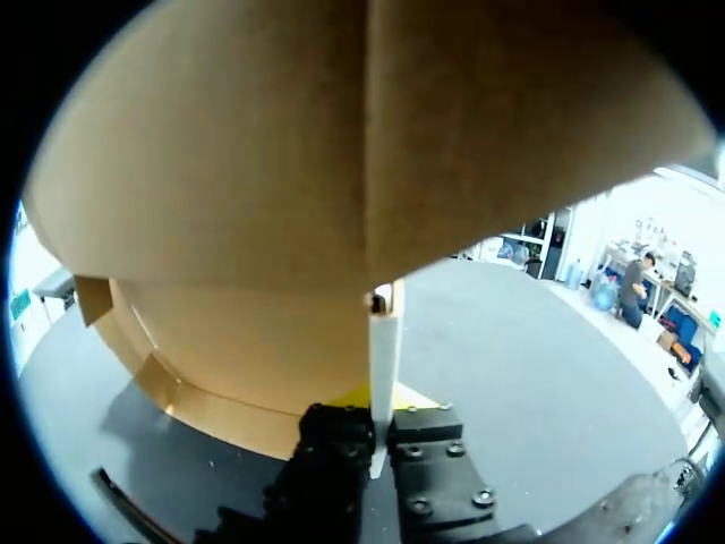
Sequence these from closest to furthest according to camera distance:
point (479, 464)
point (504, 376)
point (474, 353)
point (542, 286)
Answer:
point (479, 464) → point (504, 376) → point (474, 353) → point (542, 286)

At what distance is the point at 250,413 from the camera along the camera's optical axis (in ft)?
0.483

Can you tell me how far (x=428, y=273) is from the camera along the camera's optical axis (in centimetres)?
48.4

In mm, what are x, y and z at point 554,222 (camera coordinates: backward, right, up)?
(-2822, 2712, 1058)

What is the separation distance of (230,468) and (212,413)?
0.052 metres

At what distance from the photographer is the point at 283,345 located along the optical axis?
10.5 centimetres

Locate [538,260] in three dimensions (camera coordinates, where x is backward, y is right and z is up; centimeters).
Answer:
(-274.5, 222.0, 43.2)

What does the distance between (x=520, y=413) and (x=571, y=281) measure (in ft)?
12.844

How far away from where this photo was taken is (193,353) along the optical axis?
0.121 metres

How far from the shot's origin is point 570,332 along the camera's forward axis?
11.96 inches

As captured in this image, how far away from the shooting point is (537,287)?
0.483 meters

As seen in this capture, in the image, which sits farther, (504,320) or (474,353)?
(504,320)

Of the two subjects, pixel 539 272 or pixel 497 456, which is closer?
pixel 497 456

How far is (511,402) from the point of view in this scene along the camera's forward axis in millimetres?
185

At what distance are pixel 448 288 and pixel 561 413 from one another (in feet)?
0.966

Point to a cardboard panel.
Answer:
(341,170)

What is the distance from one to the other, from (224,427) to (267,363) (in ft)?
0.296

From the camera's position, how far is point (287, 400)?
5.47 inches
